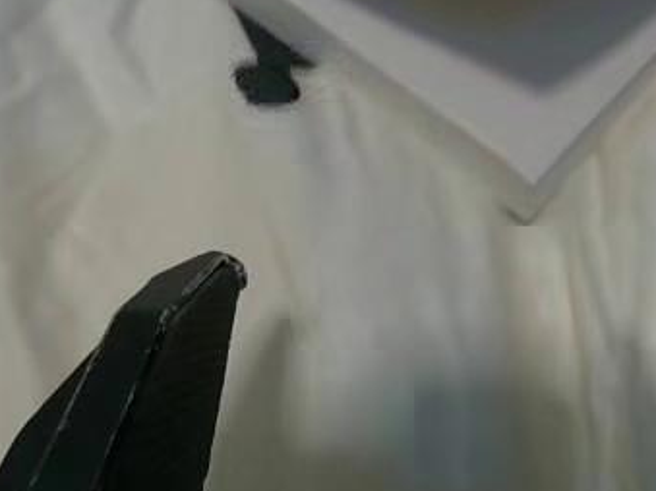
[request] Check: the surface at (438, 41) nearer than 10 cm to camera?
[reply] Nope.
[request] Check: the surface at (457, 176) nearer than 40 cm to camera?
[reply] Yep.
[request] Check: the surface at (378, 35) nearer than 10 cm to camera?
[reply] Nope.
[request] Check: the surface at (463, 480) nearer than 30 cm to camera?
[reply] Yep.
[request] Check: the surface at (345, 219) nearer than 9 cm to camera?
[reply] Nope.
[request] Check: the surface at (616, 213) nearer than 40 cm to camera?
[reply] Yep.
